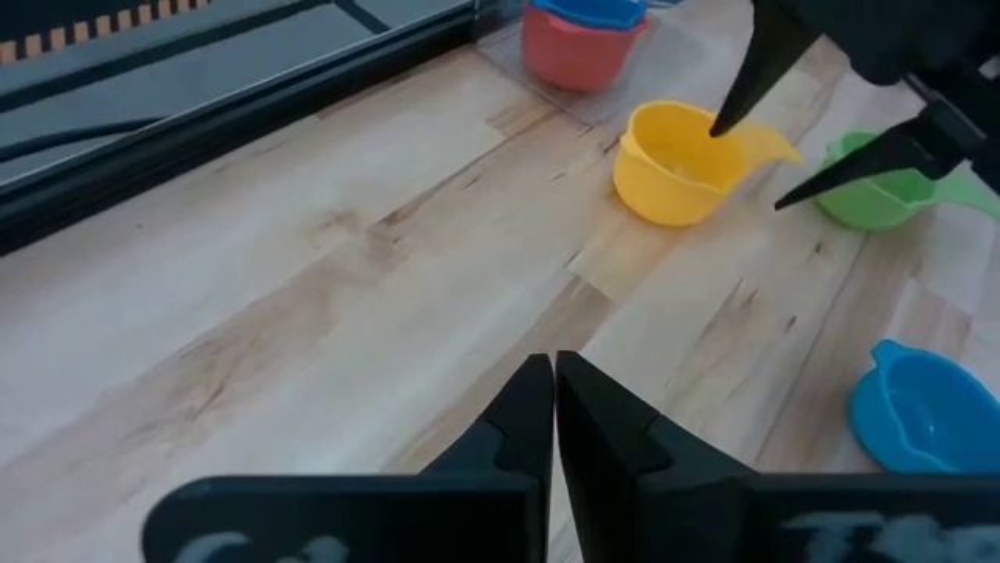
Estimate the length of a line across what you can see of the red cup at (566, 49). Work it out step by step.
Actual span ≈ 7.4 cm
Edges: (523, 44), (625, 57)
Span in pixels = √((625 - 523)² + (57 - 44)²) = 103 px
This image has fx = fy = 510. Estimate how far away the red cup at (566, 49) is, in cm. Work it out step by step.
Distance = focal length × actual span / span in pixels = 510 × 7.4 / 103 = 36.6 cm
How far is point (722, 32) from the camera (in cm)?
48.7
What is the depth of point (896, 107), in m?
0.47
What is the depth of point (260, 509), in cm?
3.5
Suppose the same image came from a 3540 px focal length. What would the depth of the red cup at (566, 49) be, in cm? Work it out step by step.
Distance = focal length × actual span / span in pixels = 3540 × 7.4 / 103 = 254.3 cm
